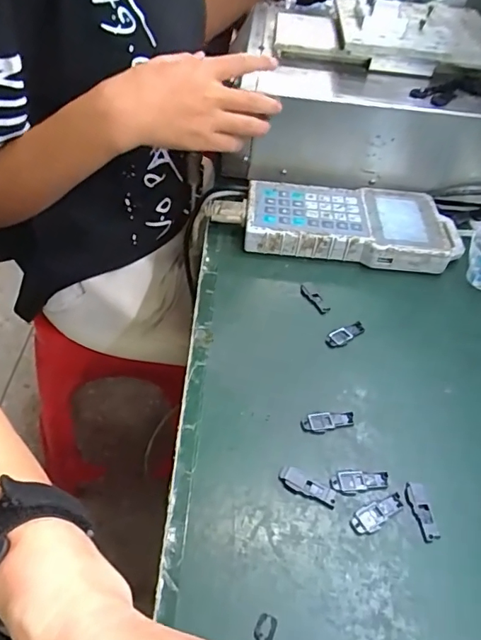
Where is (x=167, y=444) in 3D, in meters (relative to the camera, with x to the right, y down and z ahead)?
(-0.133, 0.227, 0.891)

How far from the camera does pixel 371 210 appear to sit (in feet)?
1.668

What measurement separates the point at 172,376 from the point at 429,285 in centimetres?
42.2

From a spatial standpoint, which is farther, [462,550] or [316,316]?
[316,316]

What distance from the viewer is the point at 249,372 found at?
0.395 m

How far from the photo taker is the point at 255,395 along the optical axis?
380 millimetres

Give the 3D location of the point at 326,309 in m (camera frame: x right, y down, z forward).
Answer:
(0.079, -0.009, 0.449)

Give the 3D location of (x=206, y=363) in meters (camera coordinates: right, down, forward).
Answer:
(-0.028, 0.035, 0.394)

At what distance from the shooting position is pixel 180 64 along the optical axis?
1.427ft

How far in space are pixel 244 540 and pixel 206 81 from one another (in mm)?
376

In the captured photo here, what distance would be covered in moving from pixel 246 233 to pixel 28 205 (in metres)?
0.215

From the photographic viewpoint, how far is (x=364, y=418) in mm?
372

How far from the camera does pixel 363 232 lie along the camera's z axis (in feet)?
1.584

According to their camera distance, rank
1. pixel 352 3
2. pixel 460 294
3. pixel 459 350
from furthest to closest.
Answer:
pixel 352 3 > pixel 460 294 > pixel 459 350

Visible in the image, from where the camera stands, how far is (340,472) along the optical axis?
338 mm

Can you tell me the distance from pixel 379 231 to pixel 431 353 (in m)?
0.137

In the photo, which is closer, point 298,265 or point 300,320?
point 300,320

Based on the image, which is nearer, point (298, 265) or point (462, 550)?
point (462, 550)

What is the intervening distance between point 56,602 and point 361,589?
0.185 metres

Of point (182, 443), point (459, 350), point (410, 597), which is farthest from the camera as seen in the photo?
point (459, 350)

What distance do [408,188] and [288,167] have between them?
139mm

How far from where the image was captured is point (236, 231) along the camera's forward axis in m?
0.502

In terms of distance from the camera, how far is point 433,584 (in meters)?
0.296
